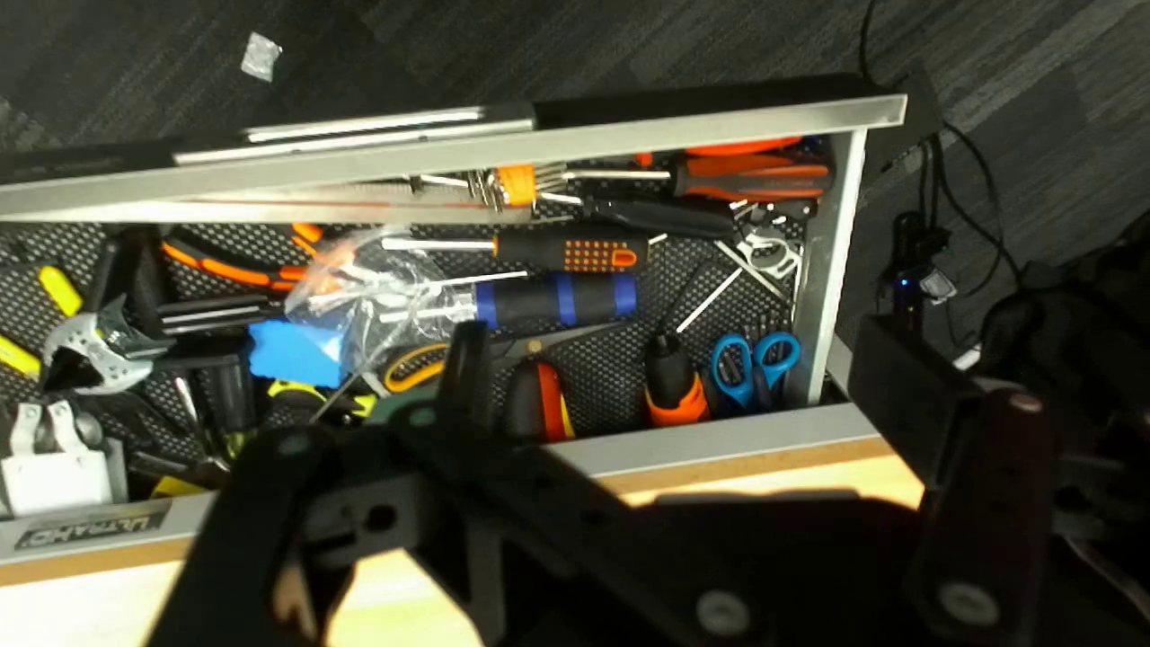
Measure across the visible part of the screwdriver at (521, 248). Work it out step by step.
Actual size ≈ 16.8 cm
Endpoints: (384, 248), (647, 248)
Size in the image = 647 - 384 = 263 px
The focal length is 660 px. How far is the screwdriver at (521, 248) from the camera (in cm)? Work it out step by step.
Depth = focal length · actual size / size in the image = 660 · 16.8 / 263 = 42.2 cm
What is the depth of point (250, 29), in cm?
102.1
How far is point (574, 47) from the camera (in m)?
1.090
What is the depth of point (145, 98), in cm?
105.4
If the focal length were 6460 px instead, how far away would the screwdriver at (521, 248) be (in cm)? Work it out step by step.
Depth = focal length · actual size / size in the image = 6460 · 16.8 / 263 = 412.7 cm
